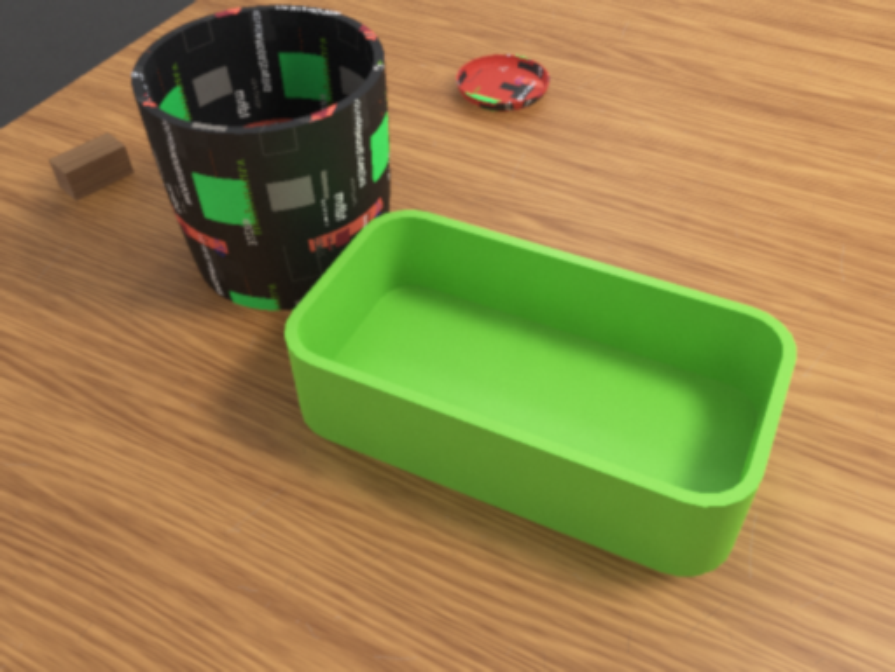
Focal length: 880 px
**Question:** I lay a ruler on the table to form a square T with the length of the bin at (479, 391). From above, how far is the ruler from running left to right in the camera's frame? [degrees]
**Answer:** 63

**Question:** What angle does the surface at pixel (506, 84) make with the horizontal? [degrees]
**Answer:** 0

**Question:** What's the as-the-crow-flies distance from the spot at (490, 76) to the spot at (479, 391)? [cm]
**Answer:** 26.4

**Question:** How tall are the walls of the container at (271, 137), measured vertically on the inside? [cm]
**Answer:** 9.9

